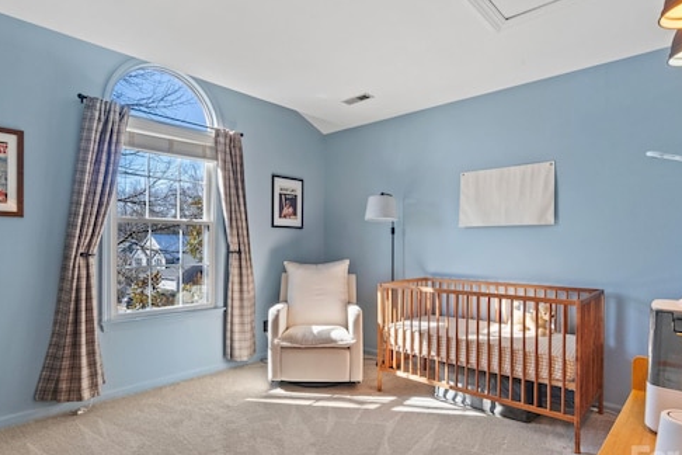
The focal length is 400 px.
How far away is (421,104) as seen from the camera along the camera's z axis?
12.2ft

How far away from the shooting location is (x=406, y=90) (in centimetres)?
339

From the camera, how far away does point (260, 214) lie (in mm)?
3840

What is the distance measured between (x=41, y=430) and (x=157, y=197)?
171 centimetres

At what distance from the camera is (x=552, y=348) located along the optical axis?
2464mm

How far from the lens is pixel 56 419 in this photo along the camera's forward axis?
2.51 meters

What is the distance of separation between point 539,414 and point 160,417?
8.03 ft

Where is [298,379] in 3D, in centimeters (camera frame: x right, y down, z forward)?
(-34, 118, 311)

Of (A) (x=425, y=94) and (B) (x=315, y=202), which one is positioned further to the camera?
(B) (x=315, y=202)

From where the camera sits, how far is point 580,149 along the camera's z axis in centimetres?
296

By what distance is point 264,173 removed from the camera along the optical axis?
3.88 m

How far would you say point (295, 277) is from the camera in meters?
3.63

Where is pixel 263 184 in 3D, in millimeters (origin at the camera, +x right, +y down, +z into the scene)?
(-756, -411, 3869)

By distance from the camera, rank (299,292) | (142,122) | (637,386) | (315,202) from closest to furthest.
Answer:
(637,386) → (142,122) → (299,292) → (315,202)

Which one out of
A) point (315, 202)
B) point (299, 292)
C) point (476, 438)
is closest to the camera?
point (476, 438)

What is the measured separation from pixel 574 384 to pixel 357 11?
244 centimetres

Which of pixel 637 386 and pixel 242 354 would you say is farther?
pixel 242 354

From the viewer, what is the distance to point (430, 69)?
9.82 feet

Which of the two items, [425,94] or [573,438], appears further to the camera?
[425,94]

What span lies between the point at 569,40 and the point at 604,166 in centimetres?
89

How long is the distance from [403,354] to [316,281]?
100 cm

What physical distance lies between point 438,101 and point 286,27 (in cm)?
170

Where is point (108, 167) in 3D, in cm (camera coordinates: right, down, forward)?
(-161, -41, 274)
